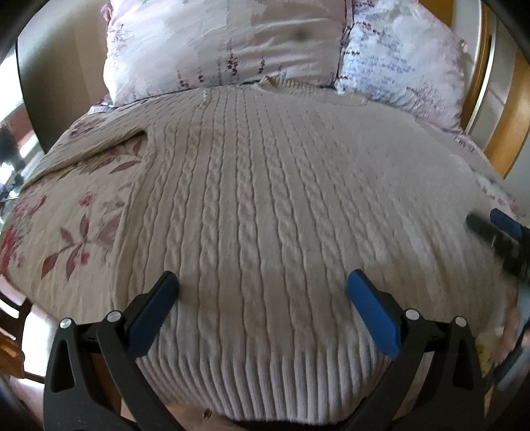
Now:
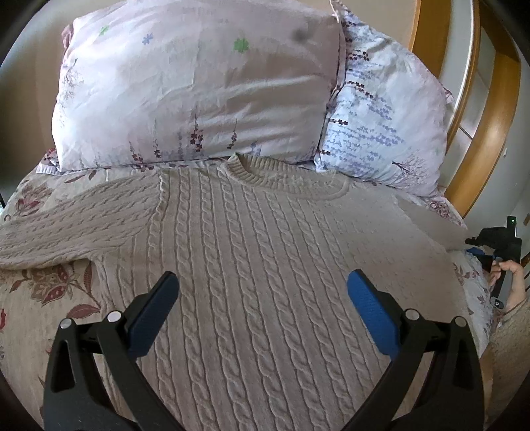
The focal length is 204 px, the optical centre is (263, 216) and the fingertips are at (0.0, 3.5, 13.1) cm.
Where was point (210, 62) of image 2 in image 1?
[238, 9]
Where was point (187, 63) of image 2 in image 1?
[221, 12]
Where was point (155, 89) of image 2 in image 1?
[198, 30]
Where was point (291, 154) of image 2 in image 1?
[313, 77]
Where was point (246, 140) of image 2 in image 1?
[273, 64]
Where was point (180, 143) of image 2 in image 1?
[219, 69]
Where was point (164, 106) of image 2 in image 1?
[206, 41]
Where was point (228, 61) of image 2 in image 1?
[252, 8]
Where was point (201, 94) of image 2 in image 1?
[234, 31]
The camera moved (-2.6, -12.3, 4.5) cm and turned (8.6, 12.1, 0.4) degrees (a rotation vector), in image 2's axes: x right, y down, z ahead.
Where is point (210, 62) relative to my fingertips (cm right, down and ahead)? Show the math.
Same point in image 1: (238, 9)
Lens distortion: too large to triangulate
Estimated depth: about 20.9 cm
Right of the camera: about -7.2 cm
Down from the camera: about -20.8 cm
From the fingertips = (right, down, depth) - fingertips = (-7.2, -20.8, 20.9) - (0.0, 3.5, 13.1) = (-7.2, -24.3, 7.8) cm
Between the fingers? no
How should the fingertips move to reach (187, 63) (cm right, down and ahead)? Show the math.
Same point in image 1: (221, 12)
Lens distortion: too large to triangulate
Estimated depth: about 20.1 cm
Right of the camera: about -10.1 cm
Down from the camera: about -20.4 cm
From the fingertips = (right, down, depth) - fingertips = (-10.1, -20.4, 20.1) - (0.0, 3.5, 13.1) = (-10.1, -23.9, 7.0) cm
Between the fingers? no
